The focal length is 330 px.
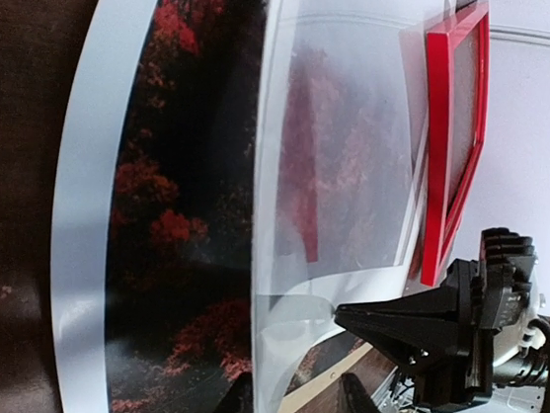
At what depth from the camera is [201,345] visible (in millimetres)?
125

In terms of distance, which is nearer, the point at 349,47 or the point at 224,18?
the point at 224,18

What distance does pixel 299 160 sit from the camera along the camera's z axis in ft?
0.488

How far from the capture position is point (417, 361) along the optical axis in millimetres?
194

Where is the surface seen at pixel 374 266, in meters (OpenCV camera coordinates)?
(0.080, 0.048, 0.254)

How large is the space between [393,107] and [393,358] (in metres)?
0.179

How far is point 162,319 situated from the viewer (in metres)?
0.106

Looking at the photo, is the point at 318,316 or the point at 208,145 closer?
the point at 208,145

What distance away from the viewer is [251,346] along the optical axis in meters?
0.152

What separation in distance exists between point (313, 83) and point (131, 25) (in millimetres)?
88

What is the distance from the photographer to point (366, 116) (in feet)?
0.632

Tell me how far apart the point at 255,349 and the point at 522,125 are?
78.9 centimetres

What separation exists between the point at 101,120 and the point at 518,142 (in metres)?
0.830

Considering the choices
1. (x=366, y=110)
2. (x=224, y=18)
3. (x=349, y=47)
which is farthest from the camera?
(x=366, y=110)

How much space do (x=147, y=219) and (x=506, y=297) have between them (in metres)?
0.146

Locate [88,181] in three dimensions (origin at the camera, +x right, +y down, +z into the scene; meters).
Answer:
(-0.050, -0.007, 0.079)

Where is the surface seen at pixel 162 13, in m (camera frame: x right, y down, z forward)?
(-0.033, -0.055, 0.081)

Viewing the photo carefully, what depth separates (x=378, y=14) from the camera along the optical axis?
0.179 metres

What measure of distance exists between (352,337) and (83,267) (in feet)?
0.765

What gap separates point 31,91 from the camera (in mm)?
64

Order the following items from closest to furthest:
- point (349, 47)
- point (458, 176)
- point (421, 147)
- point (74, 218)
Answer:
point (74, 218) < point (349, 47) < point (421, 147) < point (458, 176)

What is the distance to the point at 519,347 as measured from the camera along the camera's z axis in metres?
0.148
